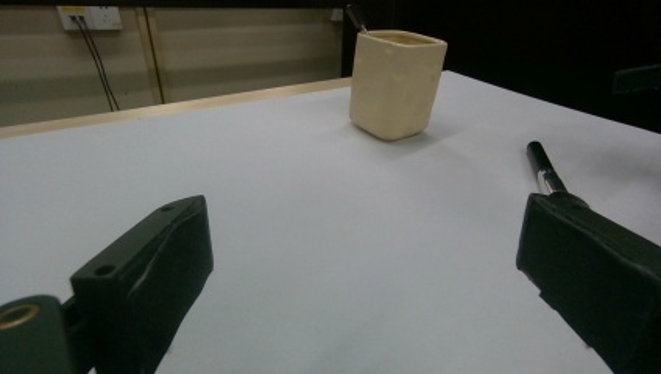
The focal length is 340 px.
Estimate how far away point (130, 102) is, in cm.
135.0
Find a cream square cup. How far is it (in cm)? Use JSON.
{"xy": [399, 56], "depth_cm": 34.2}
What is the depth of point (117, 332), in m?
0.061
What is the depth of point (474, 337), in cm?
19.3
